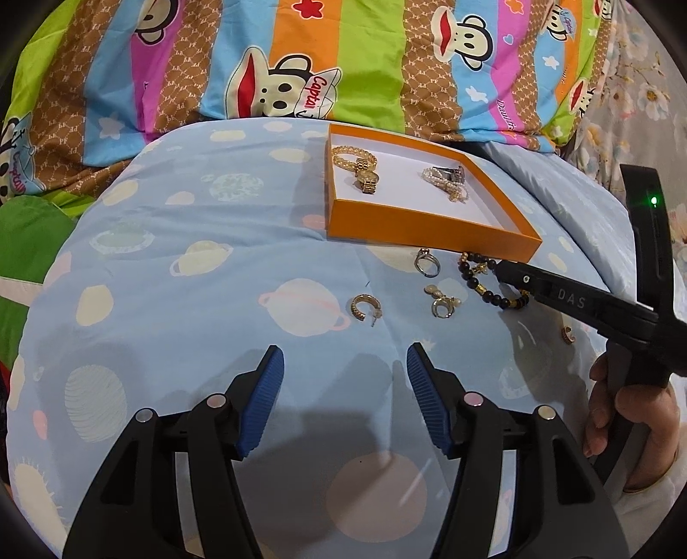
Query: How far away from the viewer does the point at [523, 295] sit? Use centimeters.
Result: 19.0 cm, roughly.
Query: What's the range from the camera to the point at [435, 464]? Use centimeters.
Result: Maybe 10.1 cm.
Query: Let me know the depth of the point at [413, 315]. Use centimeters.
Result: Roughly 16.1 cm.
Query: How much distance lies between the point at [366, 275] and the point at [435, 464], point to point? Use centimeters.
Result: It's about 12.4 cm.
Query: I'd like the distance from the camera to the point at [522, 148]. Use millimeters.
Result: Roughly 514 mm.
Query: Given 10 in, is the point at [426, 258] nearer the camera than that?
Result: yes
